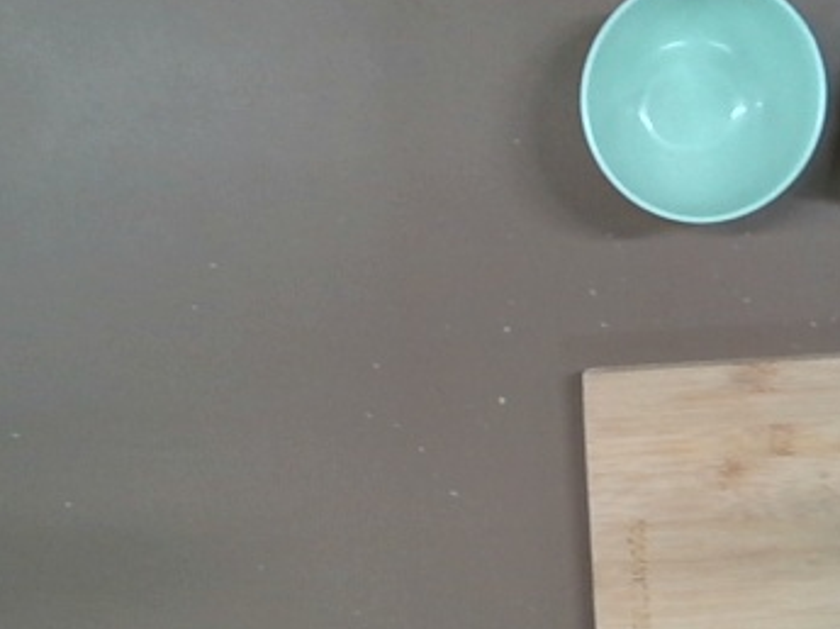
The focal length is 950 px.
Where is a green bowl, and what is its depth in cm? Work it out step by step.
Pixel: (702, 81)
Opposite edges: (615, 184), (790, 8)
Size in the image = √((790 - 615)² + (184 - 8)²) = 248 px
Actual size ≈ 11.9 cm
Depth = focal length · actual size / size in the image = 950 · 11.9 / 248 = 45.6 cm
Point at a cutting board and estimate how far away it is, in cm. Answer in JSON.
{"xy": [794, 520], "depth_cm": 54.1}
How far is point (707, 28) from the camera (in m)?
0.479
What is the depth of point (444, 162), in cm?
52.0
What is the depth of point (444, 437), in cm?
54.9
